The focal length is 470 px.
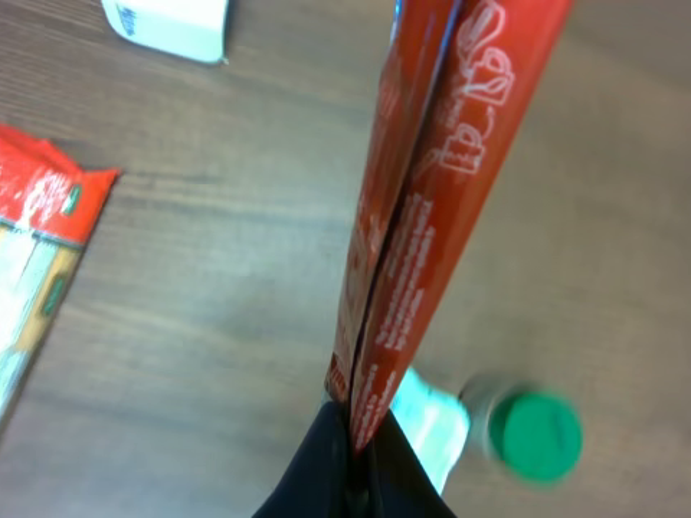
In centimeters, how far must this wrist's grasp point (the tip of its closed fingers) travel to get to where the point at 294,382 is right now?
30.2

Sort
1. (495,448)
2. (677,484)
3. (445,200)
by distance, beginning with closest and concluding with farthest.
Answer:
(445,200) → (495,448) → (677,484)

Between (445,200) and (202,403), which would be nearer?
(445,200)

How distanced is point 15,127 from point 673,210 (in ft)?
2.002

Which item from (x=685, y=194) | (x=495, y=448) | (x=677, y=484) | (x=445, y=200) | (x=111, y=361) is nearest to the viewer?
(x=445, y=200)

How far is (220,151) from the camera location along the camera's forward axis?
39.3 centimetres

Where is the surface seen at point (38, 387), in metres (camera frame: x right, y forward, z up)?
(-0.228, 0.353, -0.096)

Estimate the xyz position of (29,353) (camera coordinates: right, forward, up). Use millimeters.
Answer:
(-224, 338, -67)

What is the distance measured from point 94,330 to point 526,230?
1.250 feet

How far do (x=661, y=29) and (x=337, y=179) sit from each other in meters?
0.406

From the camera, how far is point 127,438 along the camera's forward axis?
1.181 ft

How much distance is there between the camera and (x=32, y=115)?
370 mm

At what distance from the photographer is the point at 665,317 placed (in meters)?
0.458

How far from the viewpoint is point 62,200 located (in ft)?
1.113

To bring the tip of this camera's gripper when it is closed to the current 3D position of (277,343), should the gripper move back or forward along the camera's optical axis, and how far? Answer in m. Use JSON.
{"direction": "forward", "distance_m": 0.292}

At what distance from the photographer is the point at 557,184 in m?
0.450

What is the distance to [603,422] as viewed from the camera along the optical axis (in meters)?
0.434

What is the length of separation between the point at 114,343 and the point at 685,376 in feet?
1.749

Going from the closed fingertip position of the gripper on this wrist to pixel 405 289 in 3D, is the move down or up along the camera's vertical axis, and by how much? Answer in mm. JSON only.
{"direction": "up", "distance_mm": 30}

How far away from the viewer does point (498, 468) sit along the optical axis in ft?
1.348

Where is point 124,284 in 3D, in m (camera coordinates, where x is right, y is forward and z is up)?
(-0.172, 0.370, -0.020)

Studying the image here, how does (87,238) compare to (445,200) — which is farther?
(87,238)

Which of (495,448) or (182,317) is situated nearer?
(495,448)

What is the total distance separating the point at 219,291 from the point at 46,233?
0.127m

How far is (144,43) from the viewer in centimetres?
38.5

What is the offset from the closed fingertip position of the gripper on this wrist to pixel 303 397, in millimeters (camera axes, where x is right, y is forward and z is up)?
(-38, 291, -80)

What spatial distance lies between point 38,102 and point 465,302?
0.389 metres
